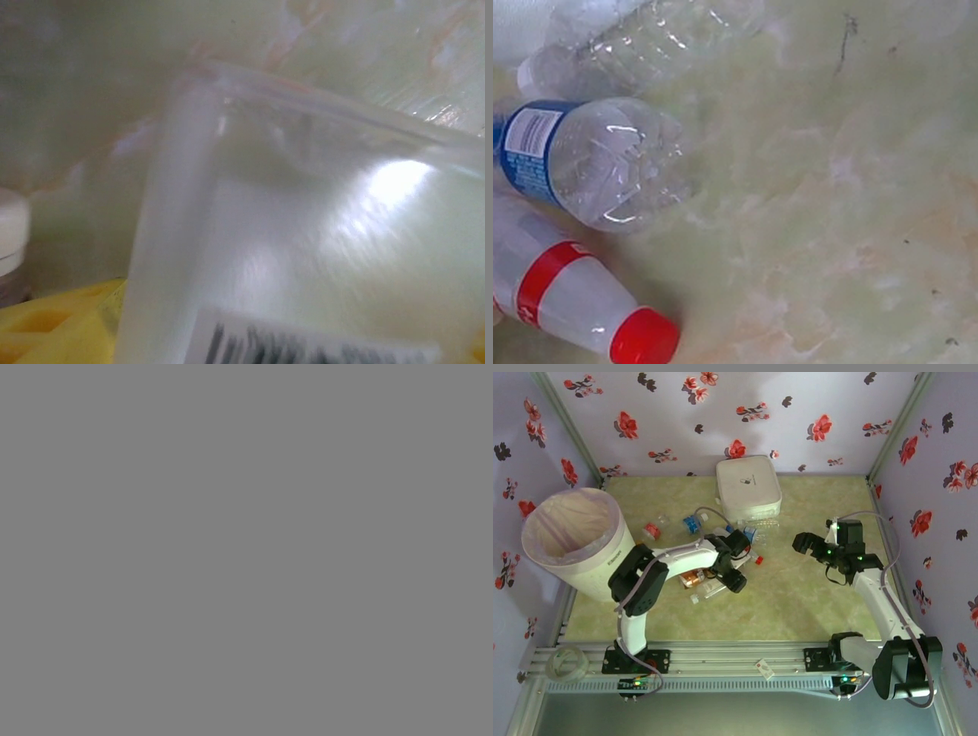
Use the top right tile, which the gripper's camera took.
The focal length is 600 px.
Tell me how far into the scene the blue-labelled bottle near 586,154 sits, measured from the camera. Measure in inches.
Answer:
10.7 inches.
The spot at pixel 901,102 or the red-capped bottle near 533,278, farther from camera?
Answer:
The red-capped bottle near 533,278.
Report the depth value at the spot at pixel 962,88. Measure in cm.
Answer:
23.7 centimeters.
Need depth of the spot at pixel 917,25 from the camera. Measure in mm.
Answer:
253 millimeters.
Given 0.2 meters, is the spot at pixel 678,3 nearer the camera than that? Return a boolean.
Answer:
False
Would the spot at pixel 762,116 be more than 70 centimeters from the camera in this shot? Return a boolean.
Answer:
False
